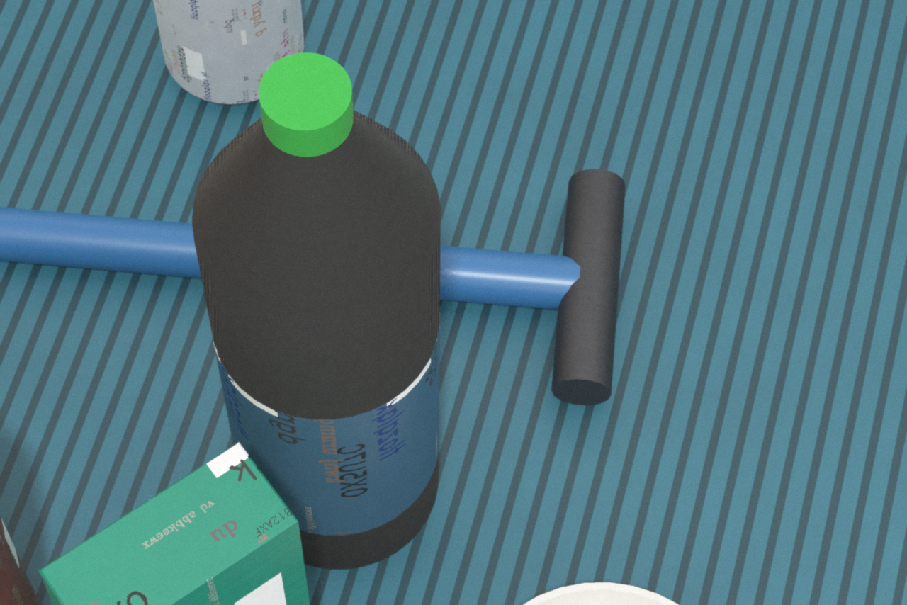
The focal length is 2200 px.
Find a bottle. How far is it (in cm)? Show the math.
Pixel: (327, 312)
Opposite edges: (207, 311), (439, 311)
Size in pixels = 439 − 207 = 232 px
Actual size ≈ 8.5 cm
Distance = focal length × actual size / size in pixels = 2200 × 8.5 / 232 = 80.6 cm
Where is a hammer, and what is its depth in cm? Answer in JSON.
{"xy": [463, 270], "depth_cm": 100.4}
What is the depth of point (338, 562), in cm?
95.4
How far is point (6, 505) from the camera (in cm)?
97.4
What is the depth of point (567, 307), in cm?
99.8
